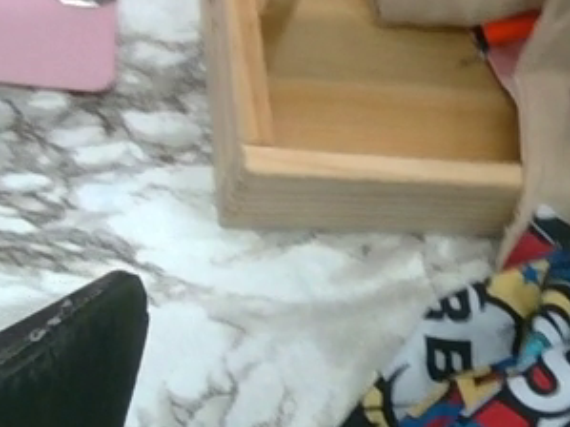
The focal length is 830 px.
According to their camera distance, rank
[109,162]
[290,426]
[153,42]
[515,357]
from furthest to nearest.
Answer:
[153,42] → [109,162] → [290,426] → [515,357]

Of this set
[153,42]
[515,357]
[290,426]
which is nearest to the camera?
[515,357]

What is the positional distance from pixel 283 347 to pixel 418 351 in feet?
0.229

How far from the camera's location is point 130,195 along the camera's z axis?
0.417 m

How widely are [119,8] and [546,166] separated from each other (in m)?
0.251

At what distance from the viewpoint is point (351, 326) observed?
0.414m

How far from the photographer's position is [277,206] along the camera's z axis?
16.13 inches

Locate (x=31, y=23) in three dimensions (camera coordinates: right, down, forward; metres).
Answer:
(-0.129, -0.099, 0.449)

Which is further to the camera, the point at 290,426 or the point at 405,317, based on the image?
the point at 405,317

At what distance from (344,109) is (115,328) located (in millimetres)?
355

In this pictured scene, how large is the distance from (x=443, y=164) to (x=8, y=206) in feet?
0.675

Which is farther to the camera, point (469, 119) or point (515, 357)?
point (469, 119)

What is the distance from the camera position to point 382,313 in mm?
423

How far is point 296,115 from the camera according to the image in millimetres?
466

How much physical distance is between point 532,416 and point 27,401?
0.171m

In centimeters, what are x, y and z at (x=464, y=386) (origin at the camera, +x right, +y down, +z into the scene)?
(7.2, 6.9, 32.3)

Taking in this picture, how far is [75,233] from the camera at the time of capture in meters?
0.399

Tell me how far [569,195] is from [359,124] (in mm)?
126

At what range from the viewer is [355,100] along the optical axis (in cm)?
48.5

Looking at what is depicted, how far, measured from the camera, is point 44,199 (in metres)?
0.404

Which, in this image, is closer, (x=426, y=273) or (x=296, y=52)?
(x=426, y=273)

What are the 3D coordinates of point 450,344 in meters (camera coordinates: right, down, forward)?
(0.076, 0.059, 0.368)

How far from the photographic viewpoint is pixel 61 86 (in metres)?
0.434
